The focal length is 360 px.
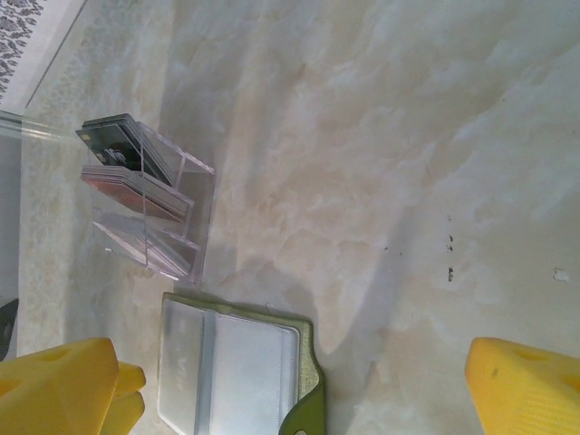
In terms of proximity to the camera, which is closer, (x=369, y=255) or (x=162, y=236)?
(x=369, y=255)

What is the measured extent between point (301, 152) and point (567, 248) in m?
0.144

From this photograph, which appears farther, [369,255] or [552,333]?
[369,255]

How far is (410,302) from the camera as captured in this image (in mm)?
171

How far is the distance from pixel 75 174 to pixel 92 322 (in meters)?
0.215

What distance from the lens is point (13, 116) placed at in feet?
2.551

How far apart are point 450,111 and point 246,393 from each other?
201 mm

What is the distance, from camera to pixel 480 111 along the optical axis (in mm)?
157

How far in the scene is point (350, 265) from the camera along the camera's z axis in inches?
7.66

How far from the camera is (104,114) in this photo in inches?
17.57

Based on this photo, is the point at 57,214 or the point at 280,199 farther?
the point at 57,214

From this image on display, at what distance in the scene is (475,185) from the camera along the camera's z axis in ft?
0.511

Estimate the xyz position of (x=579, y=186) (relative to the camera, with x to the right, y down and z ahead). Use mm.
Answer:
(108, -13, 132)

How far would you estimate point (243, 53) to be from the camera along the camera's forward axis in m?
0.270

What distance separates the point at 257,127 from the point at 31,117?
0.692 metres

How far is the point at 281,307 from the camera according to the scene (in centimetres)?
22.6

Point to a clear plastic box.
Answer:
(145,208)

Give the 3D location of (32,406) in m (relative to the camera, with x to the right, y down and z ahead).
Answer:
(-0.047, 0.034, 0.065)
